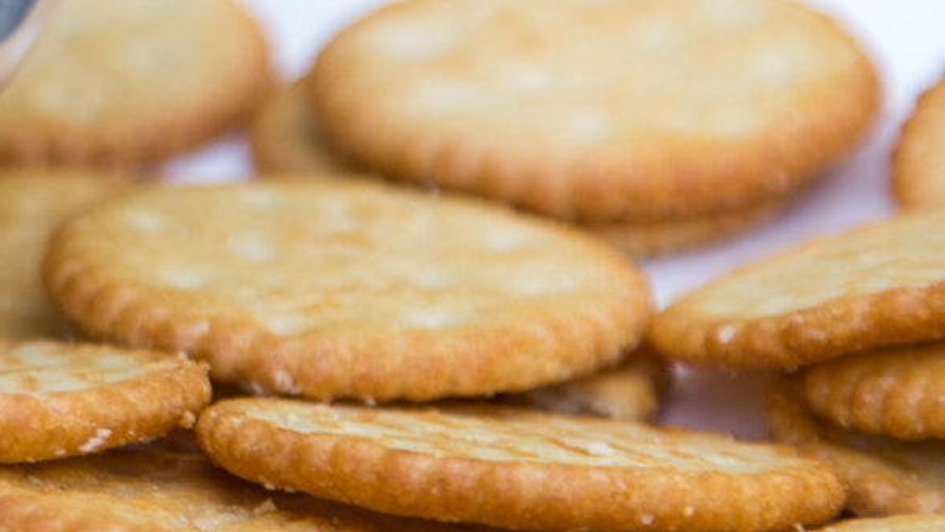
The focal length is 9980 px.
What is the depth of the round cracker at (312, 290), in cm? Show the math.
Edge pixels: (45, 286), (650, 286)
True size ≈ 4.9 cm
Size in the image = 650 − 45 = 605 px
Distance from the camera = focal length × true size / size in the image = 9980 × 4.9 / 605 = 80.8 cm
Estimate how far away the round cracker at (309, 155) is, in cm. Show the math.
Edge pixels: (251, 118), (747, 228)
True size ≈ 4.4 cm
Size in the image = √((747 − 251)² + (228 − 118)²) = 508 px
Distance from the camera = focal length × true size / size in the image = 9980 × 4.4 / 508 = 86.4 cm
